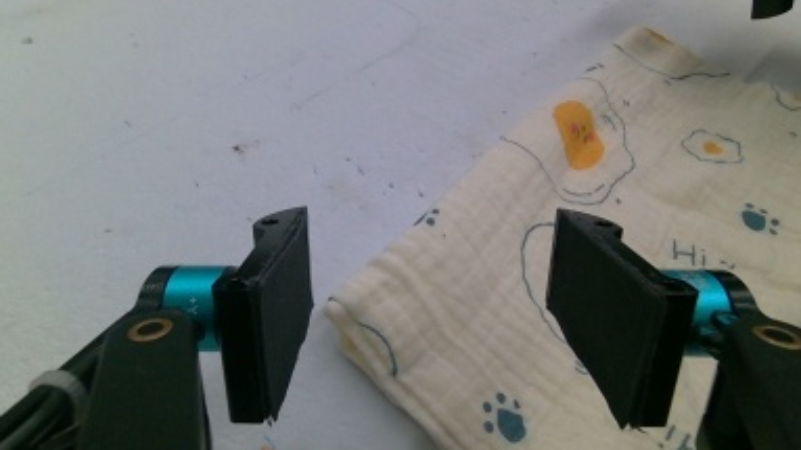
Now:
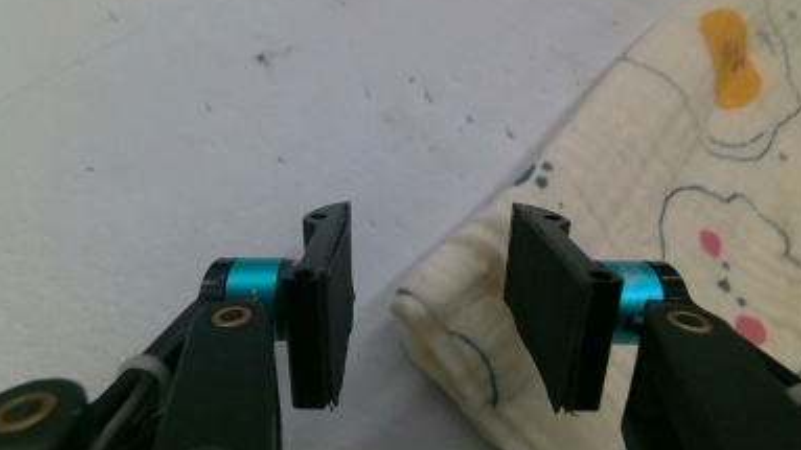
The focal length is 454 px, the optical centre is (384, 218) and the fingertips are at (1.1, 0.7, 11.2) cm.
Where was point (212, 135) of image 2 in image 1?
[199, 203]
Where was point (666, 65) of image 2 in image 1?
[526, 140]
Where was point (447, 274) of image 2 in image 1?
[360, 284]
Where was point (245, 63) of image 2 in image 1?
[225, 153]
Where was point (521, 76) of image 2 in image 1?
[431, 153]
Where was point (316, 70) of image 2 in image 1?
[278, 155]
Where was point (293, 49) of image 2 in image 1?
[261, 141]
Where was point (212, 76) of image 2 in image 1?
[199, 162]
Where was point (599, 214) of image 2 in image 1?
[473, 242]
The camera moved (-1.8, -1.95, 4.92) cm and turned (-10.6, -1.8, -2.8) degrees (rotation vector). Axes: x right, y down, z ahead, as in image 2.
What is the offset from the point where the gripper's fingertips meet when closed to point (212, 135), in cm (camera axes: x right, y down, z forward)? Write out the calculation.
Match in image 1: (199, 203)
Lens distortion: small
Corrected for the turn = (199, 203) rotated by (10.6, 1.8, 2.8) degrees = (214, 109)
Parallax in y = 109 - 135 = -26 px
Pixels from centre = 109 - 218 = -109 px
Depth = (focal length * move down - pixels from centre * move ahead) / parallax = (454 * (-1.95) - (-109) * 4.92) / (-26) = (-885.3 - (-536.28)) / (-26) = -349.02 / (-26) = 13.4 cm
Right of the camera = (x - centre x) * depth / focal length = (212 - 384) * 13.4 / 454 = -5.1 cm
Down from the camera = (y - centre y) * depth / focal length = (135 - 218) * 13.4 / 454 = -2.4 cm
Offset = (right, down, depth) - fingertips = (-5.1, -2.4, 13.4) - (1.1, 0.7, 11.2) = (-6.2, -3.1, 2.2) cm
If I closed now, would that point be between the fingertips? no
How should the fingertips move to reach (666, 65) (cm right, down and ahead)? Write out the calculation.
Match in image 1: (526, 140)
Lens distortion: small
Corrected for the turn = (526, 140) rotated by (10.6, 1.8, 2.8) degrees = (555, 56)
Parallax in x = 555 - 666 = -111 px
Pixels from centre = 555 - 384 = 171 px
Depth = (focal length * move right - pixels from centre * move ahead) / parallax = (454 * (-1.8) - 171 * 4.92) / (-111) = (-817.2 - 841.32) / (-111) = -1658.52 / (-111) = 14.9 cm
Right of the camera = (x - centre x) * depth / focal length = (666 - 384) * 14.9 / 454 = 9.3 cm
Down from the camera = (y - centre y) * depth / focal length = (65 - 218) * 14.9 / 454 = -5.0 cm
Offset = (right, down, depth) - fingertips = (9.3, -5.0, 14.9) - (1.1, 0.7, 11.2) = (8.2, -5.7, 3.7) cm
If I closed now, would that point be between the fingertips? no
